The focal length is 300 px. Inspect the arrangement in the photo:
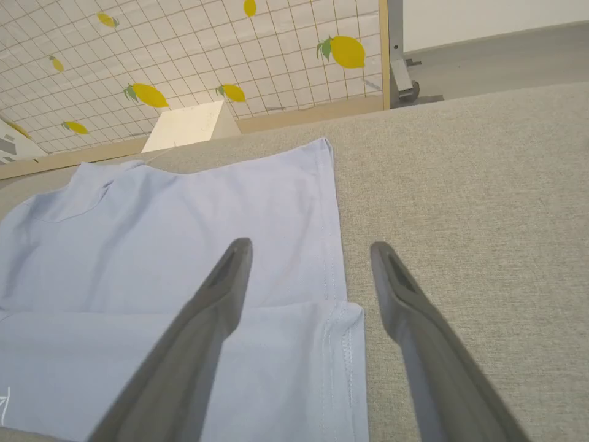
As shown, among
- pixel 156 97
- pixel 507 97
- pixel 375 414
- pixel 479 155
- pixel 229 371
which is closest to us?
pixel 375 414

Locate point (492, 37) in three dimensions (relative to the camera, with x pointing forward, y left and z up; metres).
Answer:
(0.790, -0.538, 0.500)

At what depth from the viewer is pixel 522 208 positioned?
0.24 meters

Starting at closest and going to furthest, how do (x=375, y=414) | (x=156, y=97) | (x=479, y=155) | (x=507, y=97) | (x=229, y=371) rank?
1. (x=375, y=414)
2. (x=229, y=371)
3. (x=479, y=155)
4. (x=507, y=97)
5. (x=156, y=97)

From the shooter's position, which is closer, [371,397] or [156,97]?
[371,397]

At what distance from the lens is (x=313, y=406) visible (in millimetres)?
192

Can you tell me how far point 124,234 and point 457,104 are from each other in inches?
15.49

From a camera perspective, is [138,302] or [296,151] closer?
[138,302]

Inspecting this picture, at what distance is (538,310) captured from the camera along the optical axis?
19.5 cm

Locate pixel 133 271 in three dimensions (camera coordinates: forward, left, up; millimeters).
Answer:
(297, 158, -50)

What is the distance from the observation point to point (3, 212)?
45.6cm

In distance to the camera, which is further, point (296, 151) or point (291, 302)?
point (296, 151)

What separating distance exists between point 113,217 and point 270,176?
0.621 feet

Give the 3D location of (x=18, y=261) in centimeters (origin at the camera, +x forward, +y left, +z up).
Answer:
(35.0, 32.4, -4.7)

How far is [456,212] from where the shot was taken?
9.77 inches

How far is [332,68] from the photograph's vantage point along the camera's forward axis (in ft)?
2.39

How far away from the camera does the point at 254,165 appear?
33.6cm

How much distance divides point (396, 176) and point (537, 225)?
117 millimetres

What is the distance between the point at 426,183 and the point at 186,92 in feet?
2.50

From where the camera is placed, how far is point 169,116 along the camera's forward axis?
2.842ft

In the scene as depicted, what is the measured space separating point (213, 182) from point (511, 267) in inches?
11.34

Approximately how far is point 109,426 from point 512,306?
0.24 m

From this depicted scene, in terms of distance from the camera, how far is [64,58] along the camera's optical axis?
2.518ft
